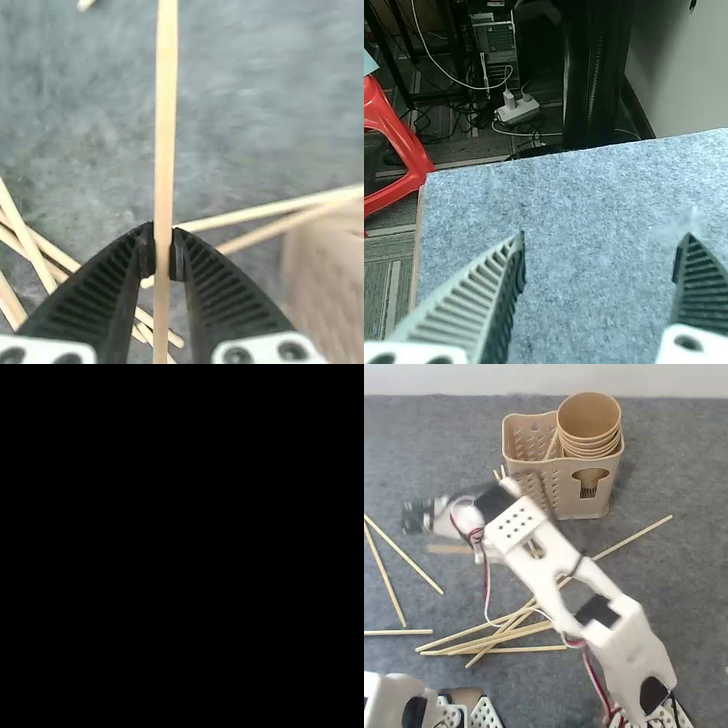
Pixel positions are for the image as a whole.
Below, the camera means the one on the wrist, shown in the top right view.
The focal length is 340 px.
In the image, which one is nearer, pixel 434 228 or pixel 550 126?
pixel 434 228

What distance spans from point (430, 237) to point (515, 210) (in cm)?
7.6

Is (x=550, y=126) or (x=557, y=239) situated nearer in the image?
(x=557, y=239)

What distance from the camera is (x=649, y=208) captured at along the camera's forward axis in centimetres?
32.6

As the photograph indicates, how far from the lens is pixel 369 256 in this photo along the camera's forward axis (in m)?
1.141

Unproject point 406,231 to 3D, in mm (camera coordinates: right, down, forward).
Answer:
(-468, 166, 1176)

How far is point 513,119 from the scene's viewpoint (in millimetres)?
1512

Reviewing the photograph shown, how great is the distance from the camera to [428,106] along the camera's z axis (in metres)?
1.570

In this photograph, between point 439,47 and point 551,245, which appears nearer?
point 551,245

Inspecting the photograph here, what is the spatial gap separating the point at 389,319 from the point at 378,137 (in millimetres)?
745

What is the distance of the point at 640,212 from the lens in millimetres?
323

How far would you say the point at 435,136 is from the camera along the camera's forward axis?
1502 millimetres

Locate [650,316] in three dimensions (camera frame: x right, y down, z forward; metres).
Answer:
(0.080, 0.104, 0.266)

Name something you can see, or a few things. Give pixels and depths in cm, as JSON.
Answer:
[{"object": "red stool", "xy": [365, 144], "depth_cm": 143.2}]

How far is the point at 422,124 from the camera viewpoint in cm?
152.9

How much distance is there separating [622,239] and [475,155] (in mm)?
1220

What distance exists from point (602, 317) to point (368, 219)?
3.747ft

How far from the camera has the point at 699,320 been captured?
0.082 m
